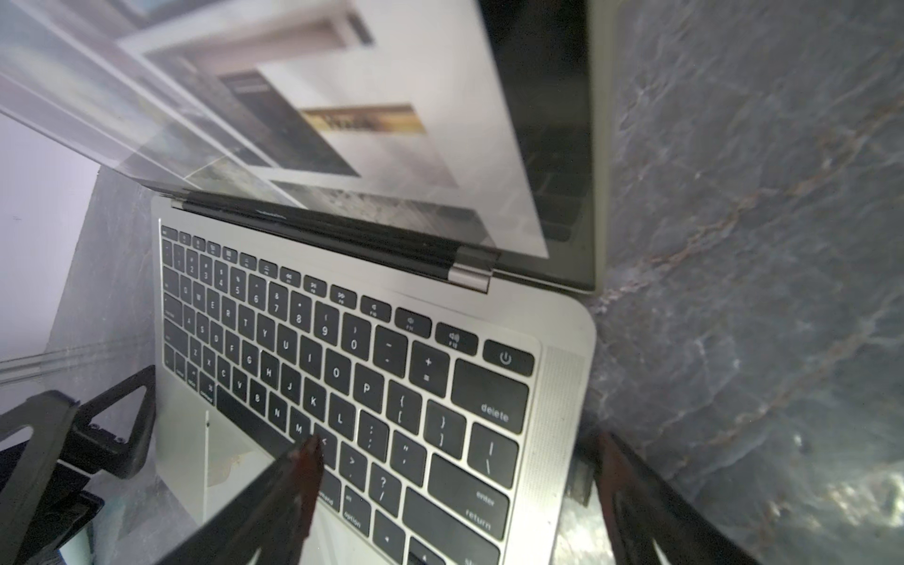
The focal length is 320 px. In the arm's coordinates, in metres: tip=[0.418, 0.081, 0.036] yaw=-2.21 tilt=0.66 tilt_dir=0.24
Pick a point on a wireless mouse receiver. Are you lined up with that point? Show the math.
Wireless mouse receiver: at (580, 481)
Going straight down, the gripper lands at: (478, 432)
Error right in the picture ≈ 0.031 m
Error up in the picture ≈ -0.010 m
Picture right, in the arm's axes = (cos(yaw), sin(yaw)) = (cos(-2.21), sin(-2.21)) = (-0.597, -0.803)
Picture up, in the arm's axes = (-sin(yaw), cos(yaw)) = (0.803, -0.597)
Move = error right × picture right + error up × picture up = 0.031 × (-0.597, -0.803) + (-0.010) × (0.803, -0.597) = (-0.027, -0.019) m
Goal = tip + move = (0.418, 0.081) + (-0.027, -0.019) = (0.391, 0.062) m
Length of the move = √((-0.027)² + (-0.019)²) = 0.033 m
Lined up (within 0.02 m)? 0.033 ≥ 0.02, so no
